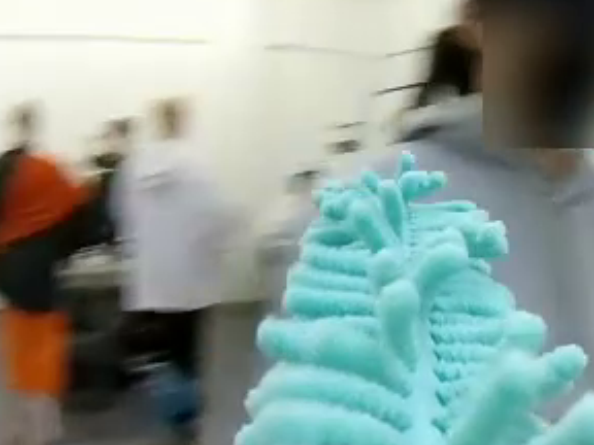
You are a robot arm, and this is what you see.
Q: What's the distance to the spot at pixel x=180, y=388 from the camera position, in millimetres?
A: Estimated at 3527 mm.
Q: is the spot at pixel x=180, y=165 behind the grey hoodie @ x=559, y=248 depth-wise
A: yep
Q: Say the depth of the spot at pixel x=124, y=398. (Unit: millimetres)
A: The spot at pixel x=124, y=398 sits about 4874 mm away.
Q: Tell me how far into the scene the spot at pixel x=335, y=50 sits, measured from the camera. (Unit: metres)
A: Estimated at 7.256 m.
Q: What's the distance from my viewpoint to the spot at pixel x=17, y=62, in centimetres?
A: 628.5 cm.
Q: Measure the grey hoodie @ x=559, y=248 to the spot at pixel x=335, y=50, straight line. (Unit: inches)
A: They're about 267.8 in apart.
